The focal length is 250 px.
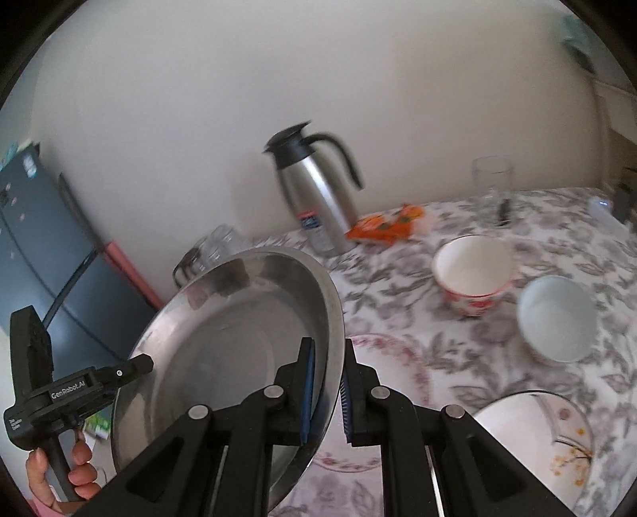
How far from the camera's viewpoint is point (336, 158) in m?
0.525

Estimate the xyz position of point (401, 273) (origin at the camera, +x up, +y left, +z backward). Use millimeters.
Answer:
(12, -130, -394)

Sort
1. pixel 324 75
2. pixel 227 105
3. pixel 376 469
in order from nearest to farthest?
pixel 376 469, pixel 324 75, pixel 227 105

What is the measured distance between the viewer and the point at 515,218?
34.1cm

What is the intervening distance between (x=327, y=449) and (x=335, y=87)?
0.633 m

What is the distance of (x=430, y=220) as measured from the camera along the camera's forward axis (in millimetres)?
413

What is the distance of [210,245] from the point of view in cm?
67.6

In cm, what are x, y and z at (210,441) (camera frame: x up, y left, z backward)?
(-5.3, 3.7, -6.2)

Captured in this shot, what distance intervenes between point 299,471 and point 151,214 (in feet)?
3.713

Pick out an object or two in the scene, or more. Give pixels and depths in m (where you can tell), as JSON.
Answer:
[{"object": "blossom-painted plate", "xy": [549, 441]}, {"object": "pink-rimmed plate", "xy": [394, 357], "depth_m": 0.287}, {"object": "plain white bowl", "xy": [556, 317]}, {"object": "orange packet", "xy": [389, 226], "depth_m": 0.446}, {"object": "tall glass", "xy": [492, 179]}, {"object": "steel plate", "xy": [239, 329]}]

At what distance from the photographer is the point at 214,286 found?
0.709ft

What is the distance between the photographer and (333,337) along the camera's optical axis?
11.2 cm

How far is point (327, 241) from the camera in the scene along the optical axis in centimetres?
49.1

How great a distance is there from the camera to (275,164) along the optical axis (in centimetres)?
42.4

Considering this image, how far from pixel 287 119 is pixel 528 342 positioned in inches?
24.14

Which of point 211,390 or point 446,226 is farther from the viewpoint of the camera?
point 446,226

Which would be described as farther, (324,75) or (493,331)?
(324,75)

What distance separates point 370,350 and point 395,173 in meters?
0.409
